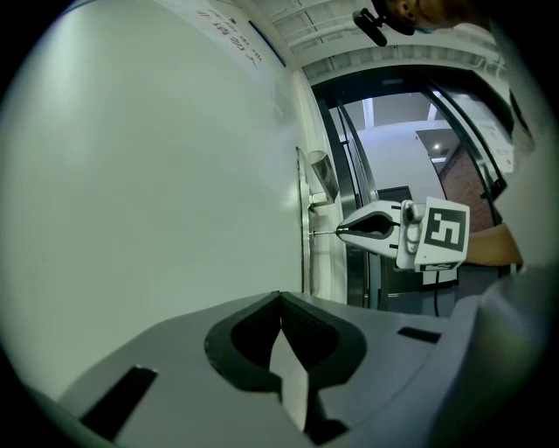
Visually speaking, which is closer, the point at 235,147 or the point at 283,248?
the point at 235,147

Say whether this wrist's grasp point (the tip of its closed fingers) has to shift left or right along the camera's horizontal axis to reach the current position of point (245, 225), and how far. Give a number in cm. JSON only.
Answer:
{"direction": "left", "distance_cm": 3.9}

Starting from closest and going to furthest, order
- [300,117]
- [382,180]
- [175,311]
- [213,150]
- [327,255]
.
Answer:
[175,311] → [213,150] → [327,255] → [300,117] → [382,180]

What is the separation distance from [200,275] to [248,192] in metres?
0.09

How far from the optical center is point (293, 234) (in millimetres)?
209

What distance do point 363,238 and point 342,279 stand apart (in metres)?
0.17

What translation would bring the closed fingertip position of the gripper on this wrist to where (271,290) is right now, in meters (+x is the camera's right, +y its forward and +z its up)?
(-0.016, 0.034, -0.023)

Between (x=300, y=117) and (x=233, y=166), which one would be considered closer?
(x=233, y=166)

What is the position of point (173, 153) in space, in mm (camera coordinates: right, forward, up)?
(-72, 70, 49)

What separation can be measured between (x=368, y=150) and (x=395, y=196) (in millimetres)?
1364

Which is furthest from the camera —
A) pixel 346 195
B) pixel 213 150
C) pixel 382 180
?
pixel 382 180

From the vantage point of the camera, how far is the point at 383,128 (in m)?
2.63

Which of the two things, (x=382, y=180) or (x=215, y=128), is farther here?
(x=382, y=180)

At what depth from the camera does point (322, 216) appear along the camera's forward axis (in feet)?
0.99

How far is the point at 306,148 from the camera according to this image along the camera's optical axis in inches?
13.44

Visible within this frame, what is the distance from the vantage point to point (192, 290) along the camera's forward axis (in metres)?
0.07

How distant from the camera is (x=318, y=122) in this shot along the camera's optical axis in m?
0.42

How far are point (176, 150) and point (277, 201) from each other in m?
0.13

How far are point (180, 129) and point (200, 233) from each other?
0.08 m

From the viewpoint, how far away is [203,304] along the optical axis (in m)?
0.08

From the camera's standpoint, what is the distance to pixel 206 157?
0.09 m

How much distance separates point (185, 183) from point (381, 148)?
411.9 centimetres

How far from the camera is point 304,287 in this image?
8.28 inches

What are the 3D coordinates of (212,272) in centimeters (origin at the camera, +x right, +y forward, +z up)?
(-4.9, 8.9, -3.6)

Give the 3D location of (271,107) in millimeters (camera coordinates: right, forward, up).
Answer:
(-13, 201, 223)

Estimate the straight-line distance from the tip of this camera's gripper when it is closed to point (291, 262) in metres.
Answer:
0.08

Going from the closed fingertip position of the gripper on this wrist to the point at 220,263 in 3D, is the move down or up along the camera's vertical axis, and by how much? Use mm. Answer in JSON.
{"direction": "up", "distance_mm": 23}
